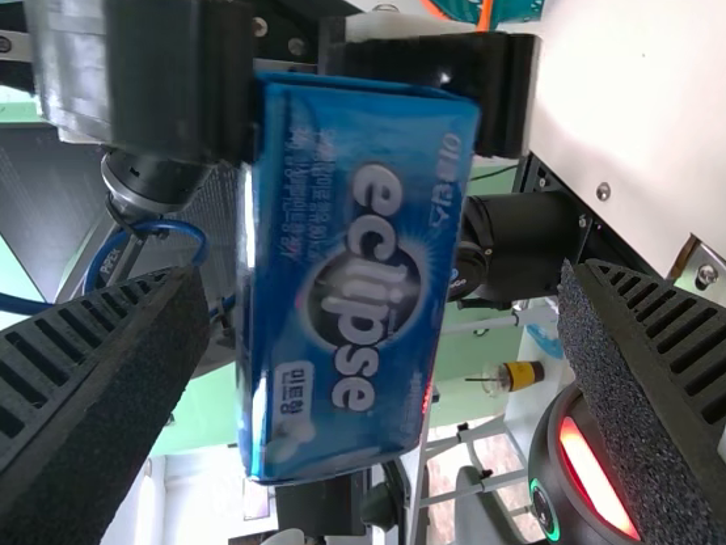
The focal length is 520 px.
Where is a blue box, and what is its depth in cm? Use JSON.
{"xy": [354, 186], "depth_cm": 9.4}
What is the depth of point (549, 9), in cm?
43.5
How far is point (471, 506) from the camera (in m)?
1.465
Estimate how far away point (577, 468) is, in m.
0.216
